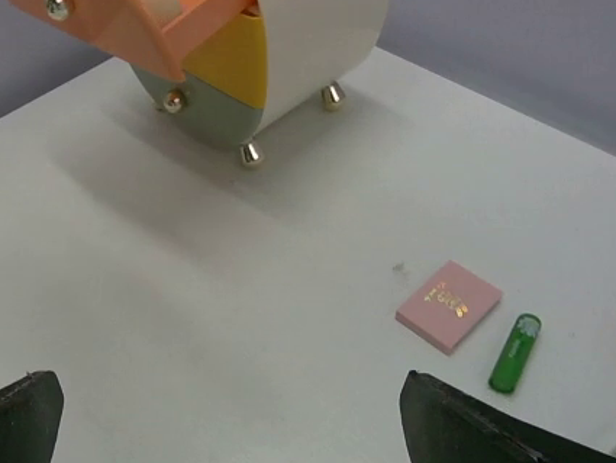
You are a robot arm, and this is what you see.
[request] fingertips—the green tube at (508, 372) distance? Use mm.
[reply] It's 334 mm.
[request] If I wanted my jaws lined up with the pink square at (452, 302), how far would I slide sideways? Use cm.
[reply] Roughly 18 cm to the right for the pink square at (452, 302).
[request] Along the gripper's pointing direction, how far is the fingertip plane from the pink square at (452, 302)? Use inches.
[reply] Looks like 9 in.
